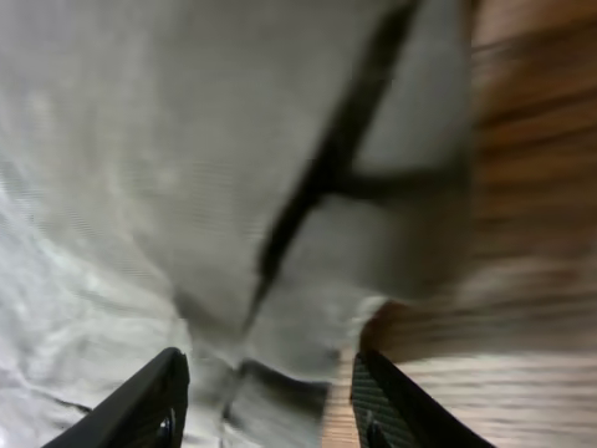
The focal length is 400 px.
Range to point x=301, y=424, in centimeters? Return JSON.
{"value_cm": 12.4}

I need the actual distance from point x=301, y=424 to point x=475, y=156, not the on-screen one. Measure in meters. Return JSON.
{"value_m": 0.097}

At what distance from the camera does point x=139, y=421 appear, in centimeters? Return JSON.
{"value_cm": 6.3}

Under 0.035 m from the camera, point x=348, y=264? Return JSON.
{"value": false}

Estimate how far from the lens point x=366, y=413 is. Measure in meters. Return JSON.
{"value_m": 0.086}

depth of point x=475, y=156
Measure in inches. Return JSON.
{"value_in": 2.6}

